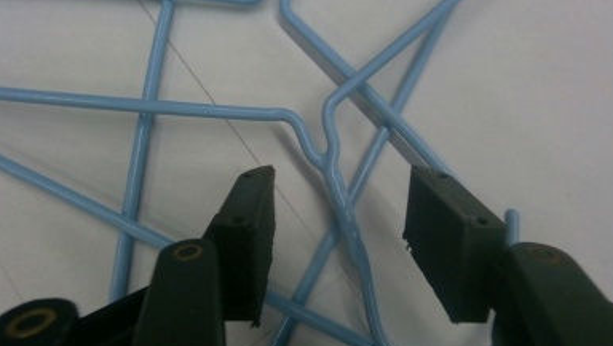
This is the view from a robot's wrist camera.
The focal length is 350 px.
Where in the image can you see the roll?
I don't see any roll in this image.
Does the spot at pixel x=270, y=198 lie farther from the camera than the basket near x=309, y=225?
I can't tell, because I don't see any basket.
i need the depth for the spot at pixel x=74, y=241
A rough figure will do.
122mm.
